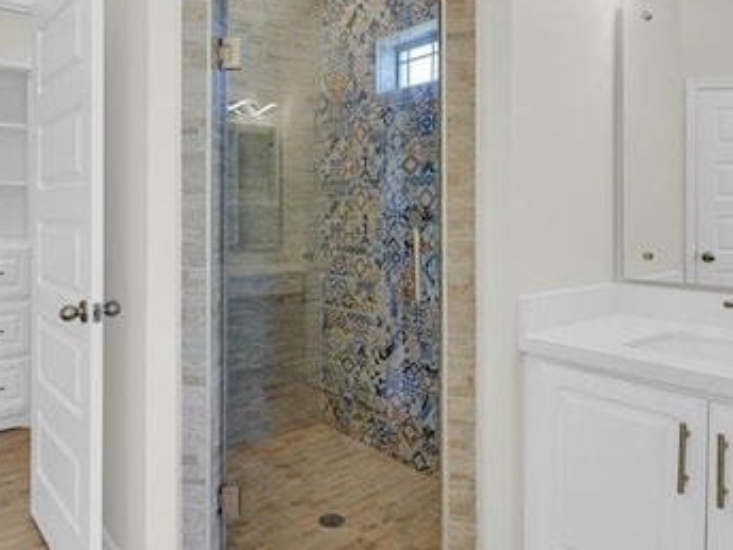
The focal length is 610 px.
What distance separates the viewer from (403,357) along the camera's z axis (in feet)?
8.95

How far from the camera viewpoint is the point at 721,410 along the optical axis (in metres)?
1.45

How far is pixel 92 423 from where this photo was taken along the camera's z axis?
6.02 ft

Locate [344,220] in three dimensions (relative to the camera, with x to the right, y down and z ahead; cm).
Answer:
(-10, -24, 260)

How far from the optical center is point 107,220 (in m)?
2.11

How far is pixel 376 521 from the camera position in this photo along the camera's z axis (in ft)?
8.04

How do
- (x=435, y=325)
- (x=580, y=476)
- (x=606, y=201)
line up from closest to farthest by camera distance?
(x=580, y=476) → (x=606, y=201) → (x=435, y=325)

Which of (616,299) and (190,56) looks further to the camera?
(616,299)

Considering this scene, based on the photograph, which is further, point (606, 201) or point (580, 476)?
point (606, 201)

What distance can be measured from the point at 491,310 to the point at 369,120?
1.09 meters

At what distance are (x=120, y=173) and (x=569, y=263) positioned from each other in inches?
57.5

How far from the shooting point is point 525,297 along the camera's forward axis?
1.75 m

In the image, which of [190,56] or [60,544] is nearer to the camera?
[190,56]

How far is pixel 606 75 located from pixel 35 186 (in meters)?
2.14

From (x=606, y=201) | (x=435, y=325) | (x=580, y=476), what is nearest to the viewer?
(x=580, y=476)

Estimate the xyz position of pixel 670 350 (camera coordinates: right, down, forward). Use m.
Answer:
(0.86, 0.21, 1.84)

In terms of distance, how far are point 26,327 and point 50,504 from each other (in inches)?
63.3

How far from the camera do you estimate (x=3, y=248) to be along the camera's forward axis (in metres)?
3.40

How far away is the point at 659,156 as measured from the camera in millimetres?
1975

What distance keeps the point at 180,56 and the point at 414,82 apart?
906 mm

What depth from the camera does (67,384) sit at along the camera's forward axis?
202cm

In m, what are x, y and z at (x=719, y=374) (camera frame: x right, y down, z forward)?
(0.77, 0.21, 1.44)

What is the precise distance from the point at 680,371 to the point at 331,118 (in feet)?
5.16
